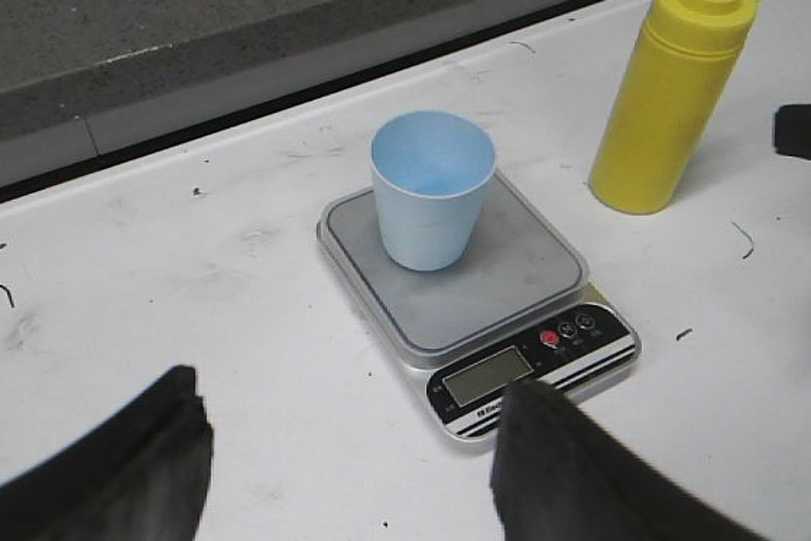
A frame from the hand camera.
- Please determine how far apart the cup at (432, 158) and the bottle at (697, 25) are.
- Close to 6.8 in.
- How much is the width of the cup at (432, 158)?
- Best guess: 2.5 in.
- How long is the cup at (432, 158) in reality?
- That's around 3.9 in.
